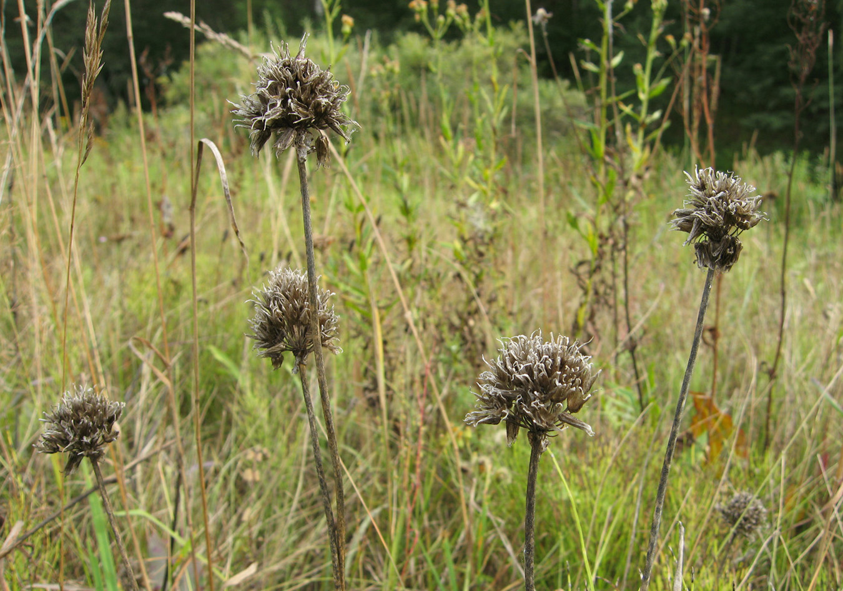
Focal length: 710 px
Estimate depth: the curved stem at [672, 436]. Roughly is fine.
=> 19 centimeters
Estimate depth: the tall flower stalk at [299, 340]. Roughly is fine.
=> 20 centimeters
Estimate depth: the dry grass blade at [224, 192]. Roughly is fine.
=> 20 centimeters
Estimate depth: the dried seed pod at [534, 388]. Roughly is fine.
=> 19 centimeters
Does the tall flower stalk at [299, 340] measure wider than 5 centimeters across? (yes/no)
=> no
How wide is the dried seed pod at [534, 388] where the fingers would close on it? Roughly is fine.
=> 3 centimeters
